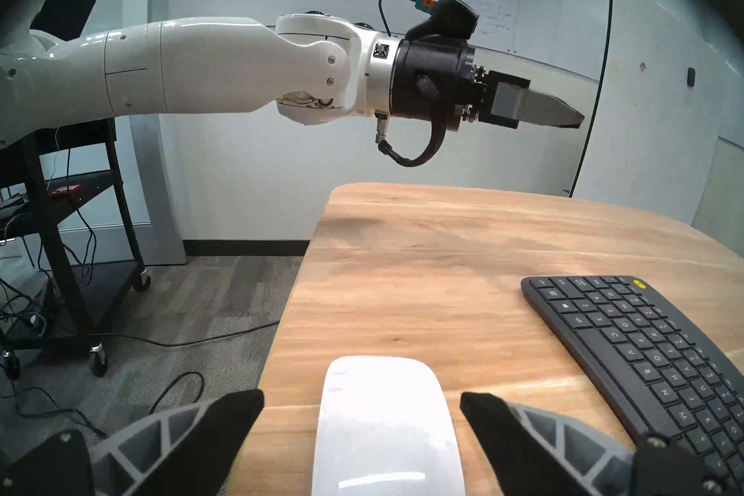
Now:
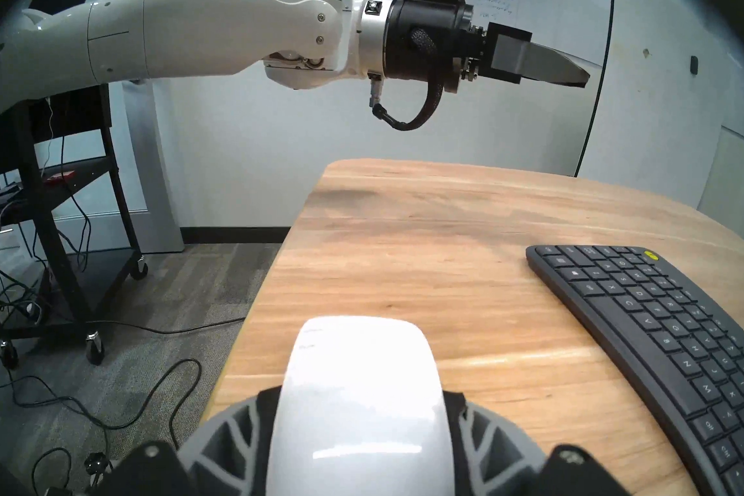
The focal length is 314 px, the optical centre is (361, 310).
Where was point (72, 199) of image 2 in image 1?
[77, 212]
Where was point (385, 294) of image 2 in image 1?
[391, 327]
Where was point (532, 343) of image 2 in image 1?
[523, 374]
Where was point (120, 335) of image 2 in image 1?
[123, 347]
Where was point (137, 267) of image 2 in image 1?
[140, 279]
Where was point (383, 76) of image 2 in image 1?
[389, 115]
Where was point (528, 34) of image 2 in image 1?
[526, 81]
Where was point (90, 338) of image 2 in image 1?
[94, 350]
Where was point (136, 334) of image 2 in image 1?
[139, 346]
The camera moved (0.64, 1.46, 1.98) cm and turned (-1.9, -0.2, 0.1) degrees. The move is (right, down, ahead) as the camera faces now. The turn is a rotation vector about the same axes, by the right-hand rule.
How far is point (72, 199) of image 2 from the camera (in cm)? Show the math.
Match in image 1: (77, 212)
Lens distortion: too large to triangulate
Depth by eye: about 147.7 cm
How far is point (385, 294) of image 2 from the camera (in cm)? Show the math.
Match in image 1: (391, 327)
Lens distortion: small
With the camera's turn undone = (391, 327) rotated by (1.9, 0.2, -0.1) degrees = (392, 317)
Parallax in y = 317 - 294 = 23 px
Pixels from centre = 317 - 310 = 7 px
Depth = (focal length * move down - pixels from centre * move ahead) / parallax = (314 * 1.46 - 7 * 1.98) / 23 = (458.44 - 13.86) / 23 = 444.58 / 23 = 19.3 cm
